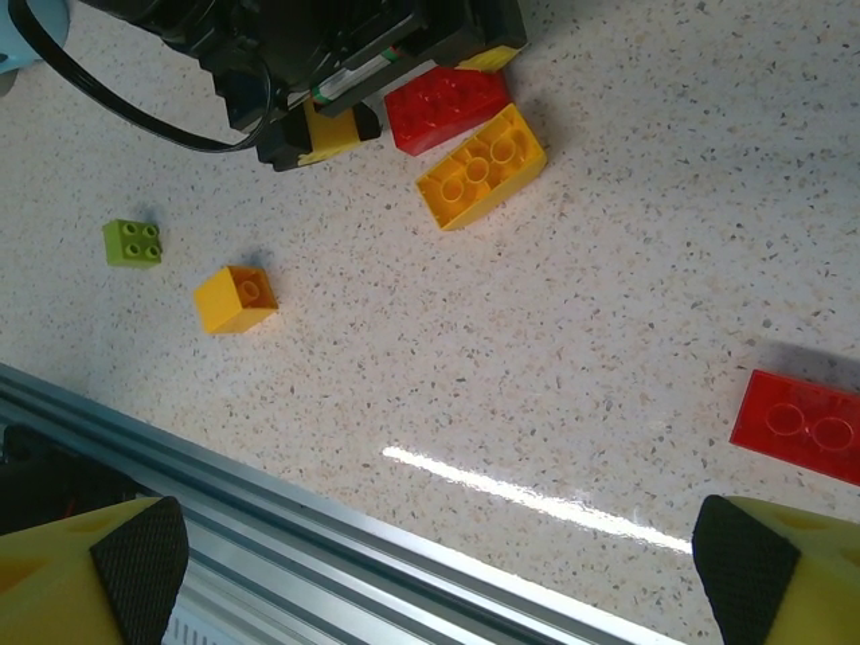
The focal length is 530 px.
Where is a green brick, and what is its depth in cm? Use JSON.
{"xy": [132, 245], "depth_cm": 39.1}
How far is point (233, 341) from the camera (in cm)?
37.6
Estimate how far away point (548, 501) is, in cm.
27.1
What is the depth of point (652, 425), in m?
0.247
